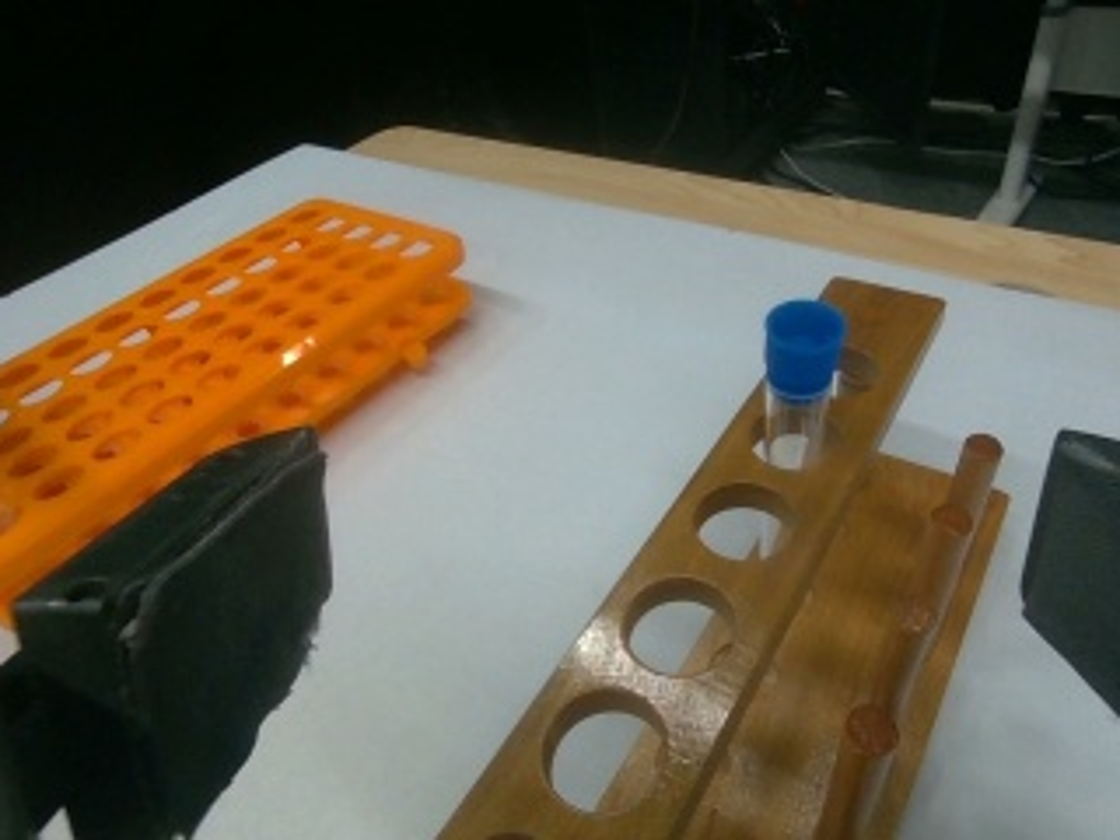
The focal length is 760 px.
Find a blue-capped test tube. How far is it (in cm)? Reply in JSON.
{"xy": [806, 323], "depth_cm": 16.2}
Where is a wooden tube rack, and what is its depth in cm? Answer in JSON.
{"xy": [785, 726], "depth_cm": 20.8}
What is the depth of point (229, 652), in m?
0.068
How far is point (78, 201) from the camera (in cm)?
107.5
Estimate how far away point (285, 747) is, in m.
0.237
